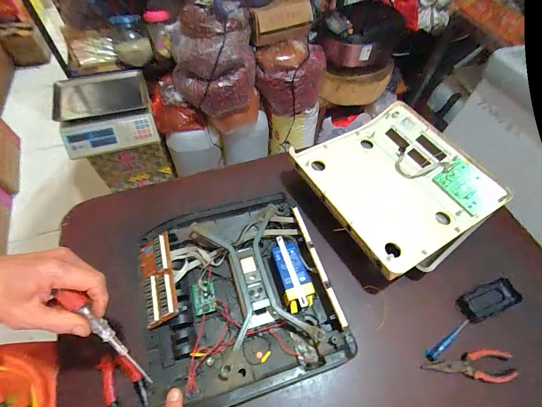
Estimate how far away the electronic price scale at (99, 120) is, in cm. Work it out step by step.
Edge pixels: (52, 119), (149, 99)
True size across the line of sight ≈ 39.5 cm
Apparent size = √((149 - 52)² + (119 - 99)²) = 99 px
Focal length ≈ 290 px
Depth = focal length · true size / apparent size = 290 · 39.5 / 99 = 115.7 cm
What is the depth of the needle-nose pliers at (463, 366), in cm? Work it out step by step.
Edge pixels: (425, 363), (515, 378)
True size across the line of sight ≈ 15.6 cm
Apparent size = √((515 - 425)² + (378 - 363)²) = 91 px
Depth = focal length · true size / apparent size = 290 · 15.6 / 91 = 49.7 cm
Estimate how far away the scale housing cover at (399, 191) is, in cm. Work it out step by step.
Edge pixels: (326, 140), (434, 268)
True size across the line of sight ≈ 37.1 cm
Apparent size = √((434 - 326)² + (268 - 140)²) = 167 px
Depth = focal length · true size / apparent size = 290 · 37.1 / 167 = 64.4 cm
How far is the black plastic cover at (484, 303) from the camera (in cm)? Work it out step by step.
Edge pixels: (462, 314), (514, 287)
True size across the line of sight ≈ 11.3 cm
Apparent size = √((514 - 462)² + (314 - 287)²) = 59 px
Depth = focal length · true size / apparent size = 290 · 11.3 / 59 = 55.5 cm
